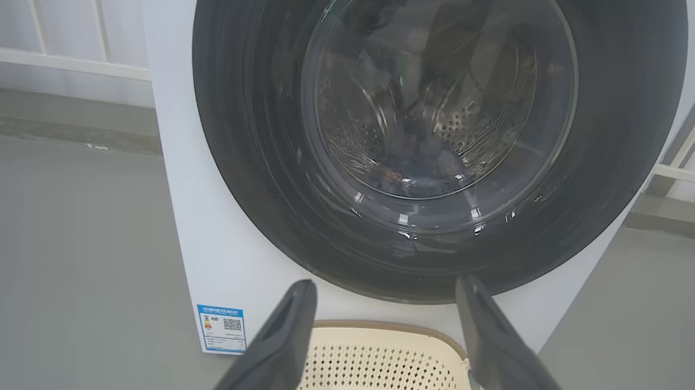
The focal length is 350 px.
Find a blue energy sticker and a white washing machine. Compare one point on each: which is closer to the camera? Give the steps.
Blue energy sticker: pixel (219, 319), depth: about 52.7 cm
White washing machine: pixel (420, 120), depth: about 41.8 cm
Comparison: 41.8 < 52.7
Closer to the camera: white washing machine
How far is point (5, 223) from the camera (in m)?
0.71
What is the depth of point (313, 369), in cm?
55.3
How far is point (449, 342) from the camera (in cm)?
53.4
